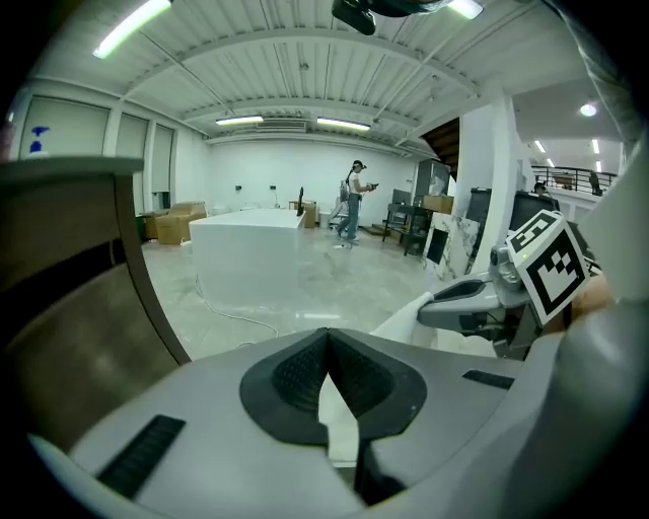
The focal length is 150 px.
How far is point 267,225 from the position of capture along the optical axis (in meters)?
0.827

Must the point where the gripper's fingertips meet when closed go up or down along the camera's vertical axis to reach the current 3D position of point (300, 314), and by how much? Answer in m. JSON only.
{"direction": "down", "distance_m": 0.344}

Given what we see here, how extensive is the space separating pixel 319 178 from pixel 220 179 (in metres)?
3.257

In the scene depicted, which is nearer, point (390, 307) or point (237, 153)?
point (390, 307)

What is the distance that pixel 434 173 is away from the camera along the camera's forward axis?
2742 mm

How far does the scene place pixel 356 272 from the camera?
68.43 inches

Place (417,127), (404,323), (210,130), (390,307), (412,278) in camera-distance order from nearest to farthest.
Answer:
(404,323), (390,307), (412,278), (417,127), (210,130)

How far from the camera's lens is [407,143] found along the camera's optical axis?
359.0cm

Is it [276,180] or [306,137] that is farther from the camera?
[276,180]

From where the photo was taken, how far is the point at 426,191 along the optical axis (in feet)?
9.726

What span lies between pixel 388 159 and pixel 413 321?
5.511 m

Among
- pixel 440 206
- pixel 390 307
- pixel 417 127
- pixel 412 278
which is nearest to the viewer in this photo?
pixel 390 307

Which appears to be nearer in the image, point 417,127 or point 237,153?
point 417,127

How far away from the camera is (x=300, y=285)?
134.3 centimetres

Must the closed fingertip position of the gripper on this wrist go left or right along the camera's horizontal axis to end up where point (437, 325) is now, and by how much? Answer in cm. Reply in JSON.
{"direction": "right", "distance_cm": 12.1}

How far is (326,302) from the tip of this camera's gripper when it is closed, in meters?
1.078

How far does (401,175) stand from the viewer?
445.6 cm

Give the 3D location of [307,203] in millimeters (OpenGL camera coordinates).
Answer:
(-497, 1449, -4123)

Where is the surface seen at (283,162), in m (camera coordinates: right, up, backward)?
(-1.281, 2.819, -4.176)

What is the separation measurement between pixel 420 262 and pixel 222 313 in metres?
2.683

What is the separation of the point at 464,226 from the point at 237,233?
2318 millimetres

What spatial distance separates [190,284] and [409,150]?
5678mm

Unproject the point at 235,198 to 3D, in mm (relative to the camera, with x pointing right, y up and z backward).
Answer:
(-2910, 1859, -4411)

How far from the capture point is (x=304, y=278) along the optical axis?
1472mm

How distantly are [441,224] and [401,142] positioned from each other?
315.7 cm

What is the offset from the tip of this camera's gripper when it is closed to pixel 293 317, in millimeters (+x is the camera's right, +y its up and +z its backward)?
(-216, -351, -837)

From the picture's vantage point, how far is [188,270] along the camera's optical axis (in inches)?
51.89
